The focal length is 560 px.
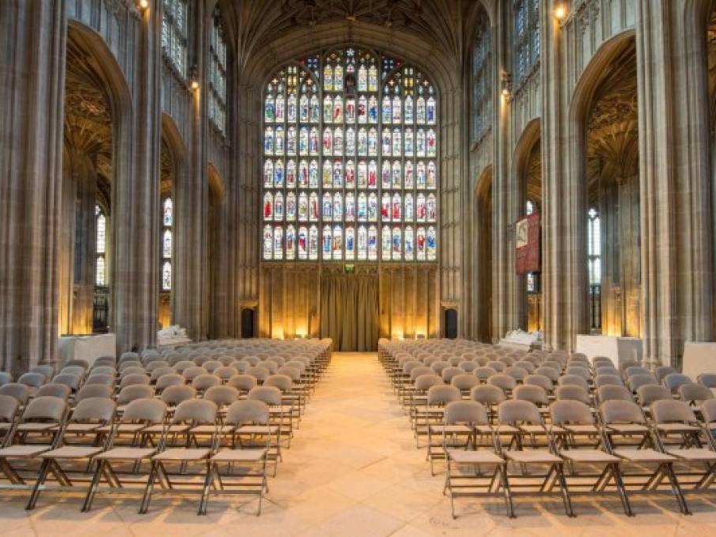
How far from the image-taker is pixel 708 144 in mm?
13022

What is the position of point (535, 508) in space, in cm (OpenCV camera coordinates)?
(183, 248, 582)

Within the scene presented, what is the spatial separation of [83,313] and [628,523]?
32.2 meters

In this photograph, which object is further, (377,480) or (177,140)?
(177,140)

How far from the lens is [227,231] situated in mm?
33759

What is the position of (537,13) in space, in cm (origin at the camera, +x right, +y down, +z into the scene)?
(748, -1063, 2354)

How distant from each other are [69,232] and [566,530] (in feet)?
98.8

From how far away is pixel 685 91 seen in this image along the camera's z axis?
43.4 ft

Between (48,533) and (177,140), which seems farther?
(177,140)

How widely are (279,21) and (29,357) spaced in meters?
29.9

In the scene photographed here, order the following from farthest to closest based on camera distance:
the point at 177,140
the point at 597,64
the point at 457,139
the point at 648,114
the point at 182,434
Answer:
the point at 457,139, the point at 177,140, the point at 597,64, the point at 648,114, the point at 182,434

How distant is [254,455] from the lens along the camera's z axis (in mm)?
5914

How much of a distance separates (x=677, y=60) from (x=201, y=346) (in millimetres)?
16485

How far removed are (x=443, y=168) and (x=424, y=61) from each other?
7.41 meters

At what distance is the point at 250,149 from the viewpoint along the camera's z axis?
36.5 metres

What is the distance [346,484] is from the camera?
675 centimetres

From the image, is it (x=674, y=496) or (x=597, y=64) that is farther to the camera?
(x=597, y=64)

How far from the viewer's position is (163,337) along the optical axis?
2153 centimetres

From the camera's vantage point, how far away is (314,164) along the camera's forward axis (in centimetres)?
3724

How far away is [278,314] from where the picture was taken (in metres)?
36.4

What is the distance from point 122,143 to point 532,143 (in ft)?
55.7

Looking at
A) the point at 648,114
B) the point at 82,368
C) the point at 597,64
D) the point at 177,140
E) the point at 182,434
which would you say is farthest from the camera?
the point at 177,140

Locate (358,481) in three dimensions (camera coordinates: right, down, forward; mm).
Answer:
(3, 2600, 6845)
